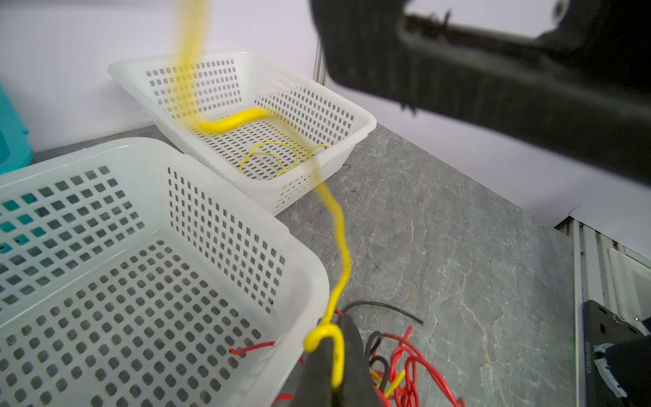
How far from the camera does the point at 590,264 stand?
40.5 cm

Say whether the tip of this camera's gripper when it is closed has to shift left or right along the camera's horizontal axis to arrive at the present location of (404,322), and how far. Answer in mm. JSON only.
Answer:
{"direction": "right", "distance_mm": 90}

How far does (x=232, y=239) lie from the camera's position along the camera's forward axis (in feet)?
0.742

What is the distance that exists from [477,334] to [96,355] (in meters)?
0.393

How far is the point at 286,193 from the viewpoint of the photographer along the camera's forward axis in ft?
0.961

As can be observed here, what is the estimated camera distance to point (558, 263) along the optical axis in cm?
38.7

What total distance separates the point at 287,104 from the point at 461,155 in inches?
17.16

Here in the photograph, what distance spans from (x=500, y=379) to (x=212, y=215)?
350 millimetres

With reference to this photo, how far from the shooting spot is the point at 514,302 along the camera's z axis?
0.320 metres

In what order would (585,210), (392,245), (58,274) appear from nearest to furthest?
(58,274), (392,245), (585,210)

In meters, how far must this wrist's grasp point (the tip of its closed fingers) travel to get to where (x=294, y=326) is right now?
0.070

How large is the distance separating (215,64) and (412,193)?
45.0 cm

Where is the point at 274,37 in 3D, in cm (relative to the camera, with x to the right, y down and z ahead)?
(-13.7, -37.6, 56.4)

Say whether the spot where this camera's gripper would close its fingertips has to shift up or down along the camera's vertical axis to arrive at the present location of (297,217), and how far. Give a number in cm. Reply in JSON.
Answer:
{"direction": "up", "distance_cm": 2.6}

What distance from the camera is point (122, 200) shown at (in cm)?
23.9

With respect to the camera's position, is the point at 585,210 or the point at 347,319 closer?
the point at 347,319

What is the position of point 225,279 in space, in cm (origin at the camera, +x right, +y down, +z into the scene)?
(-11.6, 8.3, 25.6)

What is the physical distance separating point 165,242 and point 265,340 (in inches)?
6.62

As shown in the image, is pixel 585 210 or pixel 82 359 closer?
pixel 82 359

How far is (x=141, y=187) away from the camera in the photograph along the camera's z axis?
0.246m

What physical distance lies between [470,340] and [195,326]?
308 mm

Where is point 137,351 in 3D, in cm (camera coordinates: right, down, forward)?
(-17.4, 12.8, 20.7)

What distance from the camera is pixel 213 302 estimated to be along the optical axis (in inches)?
9.73

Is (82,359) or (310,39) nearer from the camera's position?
(82,359)

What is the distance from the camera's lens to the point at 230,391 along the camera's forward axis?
20.1cm

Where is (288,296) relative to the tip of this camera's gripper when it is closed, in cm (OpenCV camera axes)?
(-3.5, 2.8, 10.5)

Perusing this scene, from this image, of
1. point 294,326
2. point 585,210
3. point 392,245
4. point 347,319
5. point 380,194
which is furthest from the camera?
point 585,210
